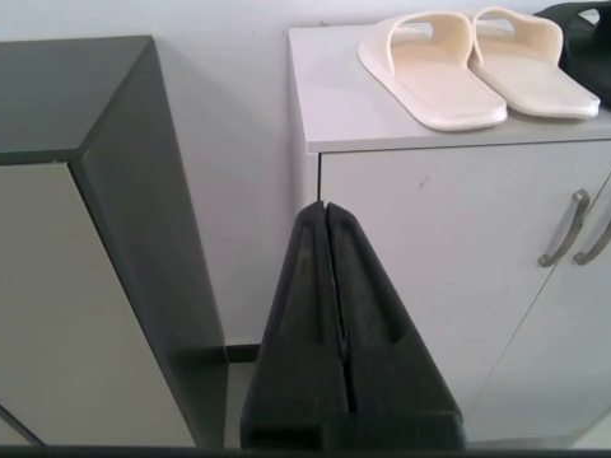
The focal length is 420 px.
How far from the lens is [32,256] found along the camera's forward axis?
0.372 m

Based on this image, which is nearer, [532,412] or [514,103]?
[514,103]

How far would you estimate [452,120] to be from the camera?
33.5 cm

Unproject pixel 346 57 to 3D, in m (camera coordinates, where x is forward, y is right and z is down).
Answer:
(0.441, 0.043, -0.180)

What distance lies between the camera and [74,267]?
384 mm

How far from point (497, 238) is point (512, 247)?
0.075 feet

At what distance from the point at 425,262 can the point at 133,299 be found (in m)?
0.299

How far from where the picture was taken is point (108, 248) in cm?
36.9

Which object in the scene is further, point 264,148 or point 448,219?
point 264,148

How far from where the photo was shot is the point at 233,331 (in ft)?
2.952

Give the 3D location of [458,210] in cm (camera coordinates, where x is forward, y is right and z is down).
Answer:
(38.4, 14.0, -1.7)

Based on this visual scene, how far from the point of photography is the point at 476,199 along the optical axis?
377 mm

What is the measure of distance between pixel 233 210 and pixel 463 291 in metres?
0.388

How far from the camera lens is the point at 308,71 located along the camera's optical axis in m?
0.419

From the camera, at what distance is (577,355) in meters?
0.578

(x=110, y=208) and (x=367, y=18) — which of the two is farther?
(x=367, y=18)

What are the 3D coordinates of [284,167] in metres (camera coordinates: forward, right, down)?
(0.641, -0.033, -0.094)

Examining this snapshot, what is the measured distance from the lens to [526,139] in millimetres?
344

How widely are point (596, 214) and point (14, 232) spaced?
1.736 ft

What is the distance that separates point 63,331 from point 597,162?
0.552 metres

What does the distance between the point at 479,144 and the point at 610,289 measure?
273 millimetres
